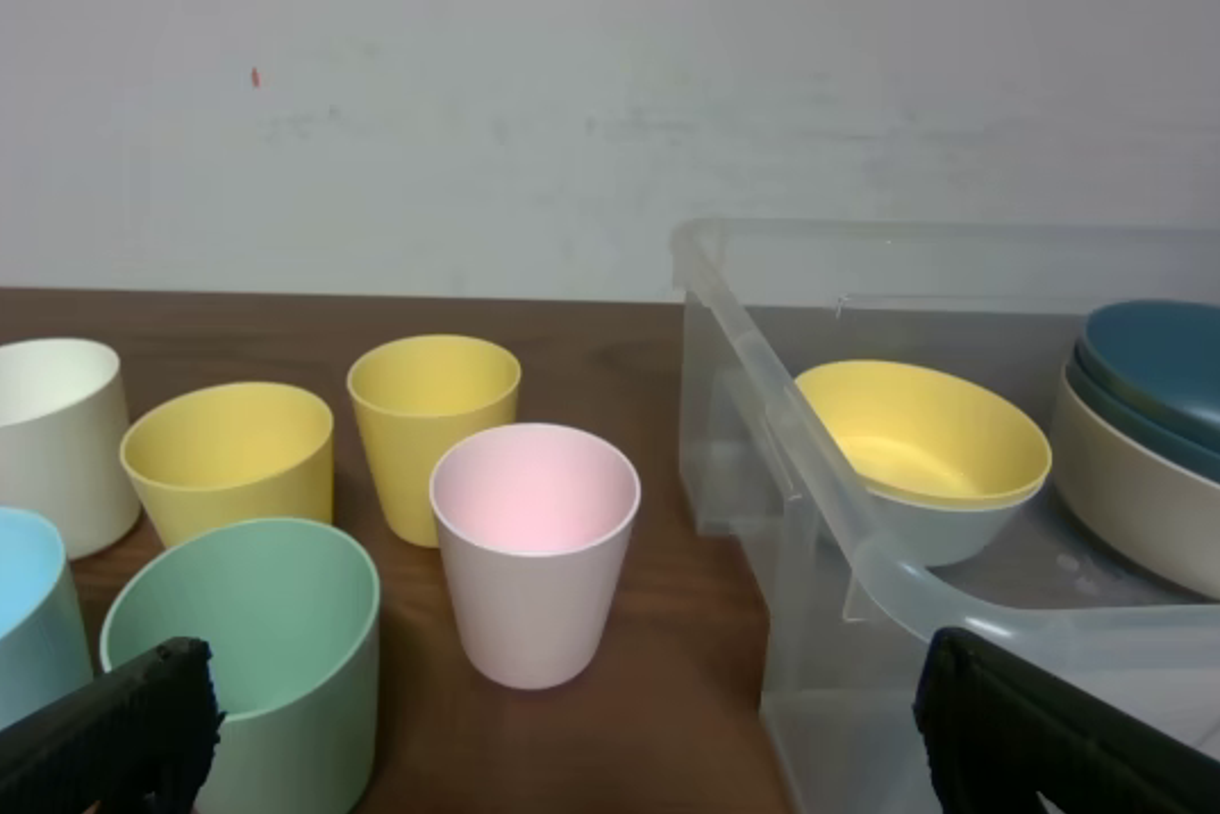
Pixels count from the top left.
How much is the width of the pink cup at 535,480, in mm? ~67 mm.
